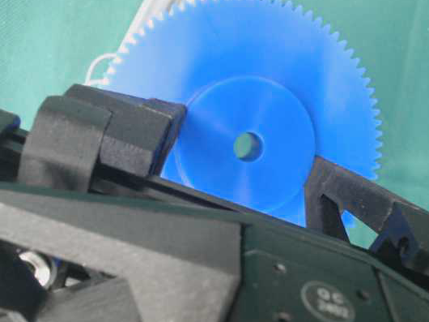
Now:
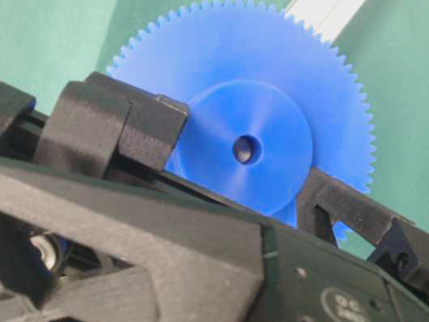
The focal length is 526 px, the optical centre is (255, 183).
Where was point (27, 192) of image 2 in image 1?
moved
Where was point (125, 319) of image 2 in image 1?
moved
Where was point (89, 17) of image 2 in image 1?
out of view
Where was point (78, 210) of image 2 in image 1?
moved
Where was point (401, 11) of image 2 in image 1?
out of view
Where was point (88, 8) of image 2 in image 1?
out of view
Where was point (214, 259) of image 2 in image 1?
moved
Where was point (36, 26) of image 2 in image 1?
out of view
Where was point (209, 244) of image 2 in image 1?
moved
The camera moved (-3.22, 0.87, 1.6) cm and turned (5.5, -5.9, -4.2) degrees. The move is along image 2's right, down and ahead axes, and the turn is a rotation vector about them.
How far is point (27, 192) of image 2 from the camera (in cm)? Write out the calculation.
Same point in image 1: it moved, so can't triangulate
Estimated depth ≈ 9.1 cm
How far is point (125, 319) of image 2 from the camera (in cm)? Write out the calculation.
Same point in image 1: it moved, so can't triangulate
Estimated depth ≈ 9.1 cm
